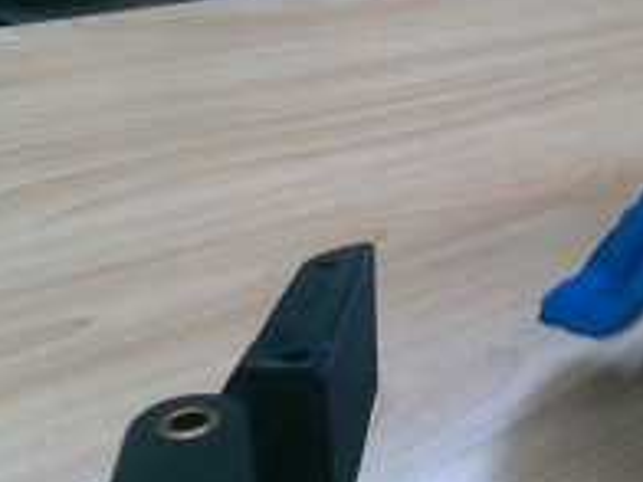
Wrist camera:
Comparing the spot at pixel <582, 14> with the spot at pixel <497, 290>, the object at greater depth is the spot at pixel <582, 14>.
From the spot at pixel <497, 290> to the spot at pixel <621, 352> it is 5 cm.
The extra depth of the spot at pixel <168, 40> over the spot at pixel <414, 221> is 8 cm.
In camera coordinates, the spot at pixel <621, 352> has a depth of 21 cm.
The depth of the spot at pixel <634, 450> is 19 cm.
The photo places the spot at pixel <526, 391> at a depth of 21 cm.
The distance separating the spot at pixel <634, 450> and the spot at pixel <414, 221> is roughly 11 cm.
